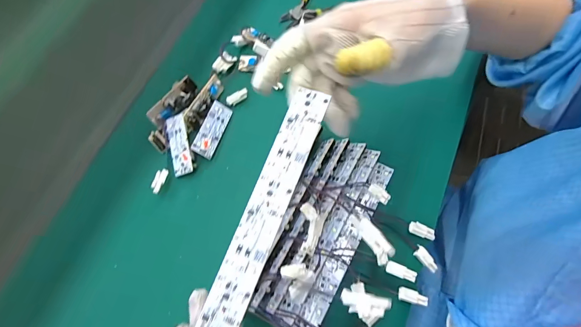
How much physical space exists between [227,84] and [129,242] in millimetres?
271

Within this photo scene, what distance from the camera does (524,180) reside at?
0.293m

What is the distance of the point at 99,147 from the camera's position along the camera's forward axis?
516 mm

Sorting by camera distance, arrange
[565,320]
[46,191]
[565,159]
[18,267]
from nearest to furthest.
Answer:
[565,320]
[565,159]
[18,267]
[46,191]

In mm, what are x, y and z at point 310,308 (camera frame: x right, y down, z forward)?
(19, 133, 303)

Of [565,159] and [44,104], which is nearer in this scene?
[565,159]

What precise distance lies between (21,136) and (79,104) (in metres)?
0.090

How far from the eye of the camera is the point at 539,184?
0.274 meters

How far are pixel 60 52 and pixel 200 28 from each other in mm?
209

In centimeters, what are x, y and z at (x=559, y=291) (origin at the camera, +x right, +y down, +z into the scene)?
(15.4, 7.3, 18.9)

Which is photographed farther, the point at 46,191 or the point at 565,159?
the point at 46,191

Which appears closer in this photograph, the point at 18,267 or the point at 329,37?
the point at 329,37

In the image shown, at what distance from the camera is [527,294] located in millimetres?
211

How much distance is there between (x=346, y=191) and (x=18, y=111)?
0.489 metres

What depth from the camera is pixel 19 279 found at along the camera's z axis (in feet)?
1.341

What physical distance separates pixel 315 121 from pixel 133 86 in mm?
413

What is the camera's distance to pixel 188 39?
47.6 cm

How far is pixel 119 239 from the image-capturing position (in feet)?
1.558

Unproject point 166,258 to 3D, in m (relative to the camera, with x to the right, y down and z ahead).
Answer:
(-0.181, 0.138, 0.482)

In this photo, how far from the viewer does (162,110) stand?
1.222ft

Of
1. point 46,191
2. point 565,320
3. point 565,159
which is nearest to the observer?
point 565,320

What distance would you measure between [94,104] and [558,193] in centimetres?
58.4

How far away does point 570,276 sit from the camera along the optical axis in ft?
0.599
